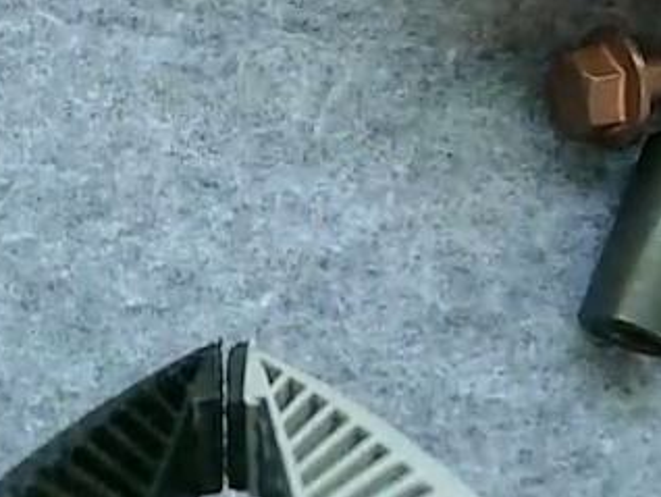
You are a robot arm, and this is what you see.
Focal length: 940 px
Seen from the camera, of the spot at pixel (531, 200) and the spot at pixel (219, 383) the further one is the spot at pixel (531, 200).
Taking depth into account, the spot at pixel (219, 383) and the spot at pixel (281, 242) are 0.03 m apart.
A straight line from the spot at pixel (25, 263) to the spot at pixel (244, 283) would be 0.03 m long.
The real-world distance between the spot at pixel (531, 200) and the spot at pixel (17, 19) is approximately 0.09 m.
The front-to-back separation from the spot at pixel (406, 487) back to the spot at pixel (17, 19) is 0.05 m.
The image puts the spot at pixel (244, 283) at a depth of 0.15 m.
